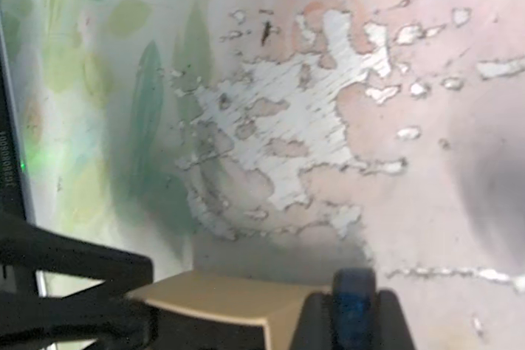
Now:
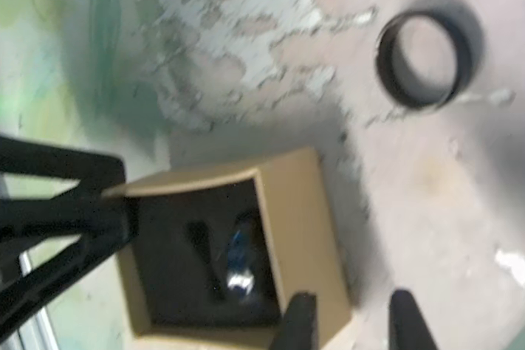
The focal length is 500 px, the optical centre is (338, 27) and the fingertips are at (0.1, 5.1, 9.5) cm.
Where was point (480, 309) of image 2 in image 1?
out of view
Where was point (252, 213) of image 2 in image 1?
out of view
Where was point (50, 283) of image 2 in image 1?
out of view
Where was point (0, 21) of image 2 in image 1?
[53, 86]
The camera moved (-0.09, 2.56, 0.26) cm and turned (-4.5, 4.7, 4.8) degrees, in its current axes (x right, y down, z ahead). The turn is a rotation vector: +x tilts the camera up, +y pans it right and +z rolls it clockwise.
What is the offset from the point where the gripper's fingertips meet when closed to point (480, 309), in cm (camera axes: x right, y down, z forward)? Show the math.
Same point in image 1: out of view, so can't triangulate
Estimated depth ≈ 12.2 cm
Right of the camera ≈ 3.4 cm
Down from the camera ≈ 6.4 cm
Offset = (right, down, depth) - fingertips = (3.4, 6.4, 12.2) - (0.1, 5.1, 9.5) = (3.3, 1.3, 2.7) cm
Would closing now pinch that exact spot? no
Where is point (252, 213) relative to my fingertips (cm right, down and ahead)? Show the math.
Same point in image 1: out of view, so can't triangulate
Estimated depth ≈ 13.7 cm
Right of the camera ≈ -2.4 cm
Down from the camera ≈ 4.8 cm
Offset = (right, down, depth) - fingertips = (-2.4, 4.8, 13.7) - (0.1, 5.1, 9.5) = (-2.5, -0.3, 4.2) cm
Would closing now pinch that exact spot? no
